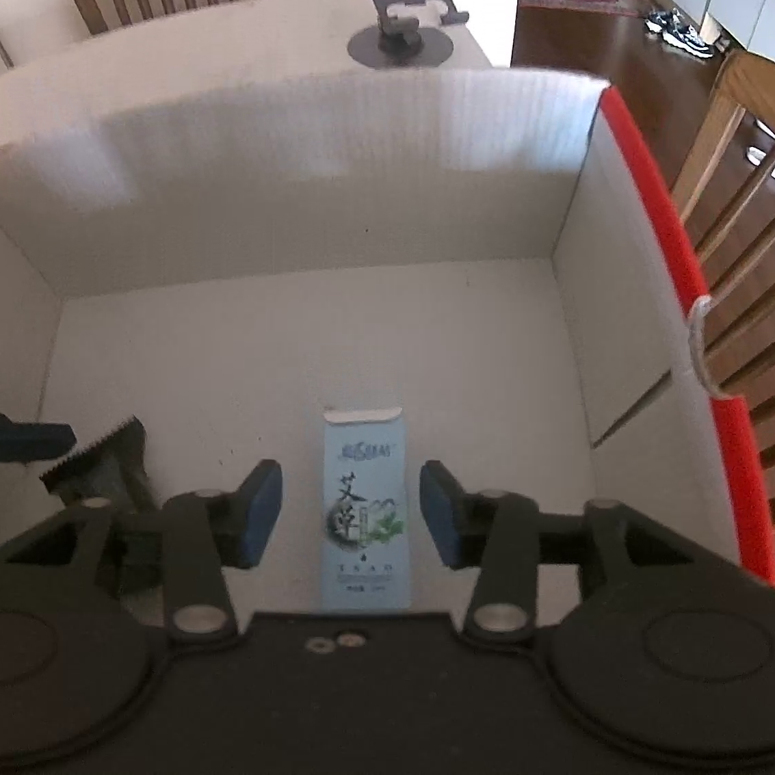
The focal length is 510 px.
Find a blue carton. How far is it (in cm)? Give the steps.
Location: (364, 514)
Opposite edges: (323, 509), (408, 509)
Apparent size = 408 - 323 = 85 px
True size ≈ 2.4 cm
Depth = focal length * true size / apparent size = 510 * 2.4 / 85 = 14.4 cm
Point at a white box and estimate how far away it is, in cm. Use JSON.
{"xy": [262, 187], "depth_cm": 19.7}
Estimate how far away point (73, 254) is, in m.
0.217
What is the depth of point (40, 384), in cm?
24.0
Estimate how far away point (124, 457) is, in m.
0.199
